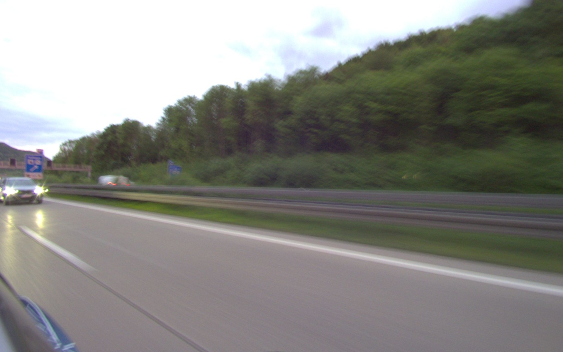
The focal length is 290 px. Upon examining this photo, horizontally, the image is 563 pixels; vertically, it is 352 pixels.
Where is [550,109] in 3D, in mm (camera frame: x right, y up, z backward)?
(26662, 6233, -28524)

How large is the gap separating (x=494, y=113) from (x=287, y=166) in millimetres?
23816

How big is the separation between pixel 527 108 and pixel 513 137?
291 centimetres

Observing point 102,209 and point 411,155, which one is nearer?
point 102,209

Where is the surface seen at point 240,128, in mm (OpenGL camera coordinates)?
(-7664, 9666, -62060)

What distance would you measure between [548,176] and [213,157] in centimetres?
5502

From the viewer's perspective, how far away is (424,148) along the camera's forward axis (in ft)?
107

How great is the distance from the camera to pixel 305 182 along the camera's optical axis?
3928 cm

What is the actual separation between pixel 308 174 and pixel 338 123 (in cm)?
836

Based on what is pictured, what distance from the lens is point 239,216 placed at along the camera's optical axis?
416 inches

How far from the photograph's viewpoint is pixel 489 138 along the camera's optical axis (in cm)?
3007

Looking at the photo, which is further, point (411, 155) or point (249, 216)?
point (411, 155)

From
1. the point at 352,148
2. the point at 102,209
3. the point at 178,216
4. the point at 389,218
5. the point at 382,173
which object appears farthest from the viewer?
the point at 352,148

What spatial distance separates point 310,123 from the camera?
46.0 m

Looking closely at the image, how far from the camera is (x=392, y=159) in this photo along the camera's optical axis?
3458 cm

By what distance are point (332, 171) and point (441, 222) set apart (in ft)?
108

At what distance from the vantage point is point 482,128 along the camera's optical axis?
1153 inches

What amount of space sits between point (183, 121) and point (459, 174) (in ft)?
218

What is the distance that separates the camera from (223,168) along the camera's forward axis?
52.5 metres

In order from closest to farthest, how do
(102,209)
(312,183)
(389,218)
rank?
(389,218)
(102,209)
(312,183)

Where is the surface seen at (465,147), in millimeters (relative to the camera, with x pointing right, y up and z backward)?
(21308, 3038, -33113)

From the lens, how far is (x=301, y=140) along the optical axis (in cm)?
5399
